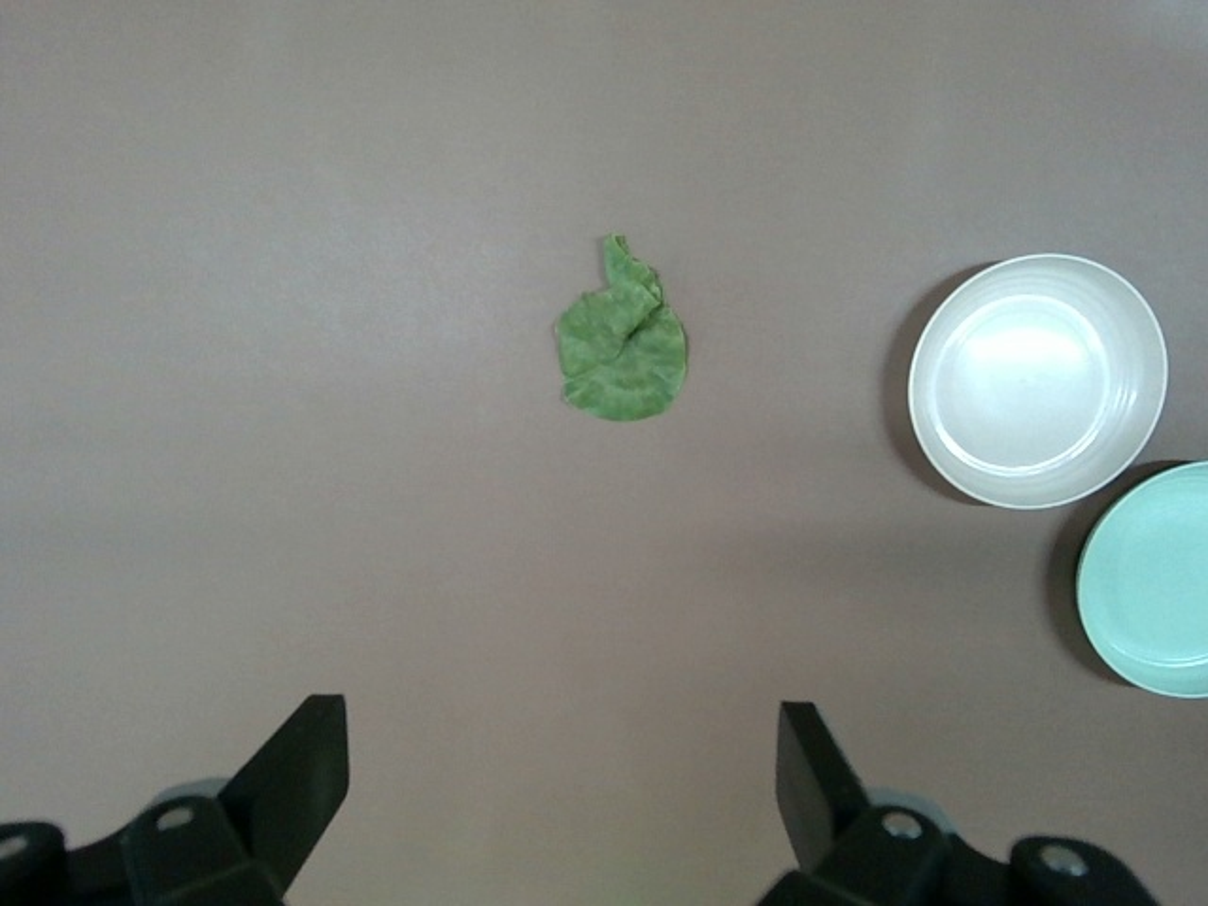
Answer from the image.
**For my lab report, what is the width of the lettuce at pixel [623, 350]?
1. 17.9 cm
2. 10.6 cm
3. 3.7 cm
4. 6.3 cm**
2.

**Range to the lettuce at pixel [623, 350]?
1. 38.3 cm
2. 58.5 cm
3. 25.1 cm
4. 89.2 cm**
2.

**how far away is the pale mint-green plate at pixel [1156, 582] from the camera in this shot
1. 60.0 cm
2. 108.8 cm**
1.

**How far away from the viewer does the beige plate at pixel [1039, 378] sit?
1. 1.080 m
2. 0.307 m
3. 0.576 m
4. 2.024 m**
3.

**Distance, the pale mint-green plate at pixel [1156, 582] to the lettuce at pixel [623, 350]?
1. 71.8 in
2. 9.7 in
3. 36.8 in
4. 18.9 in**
4.

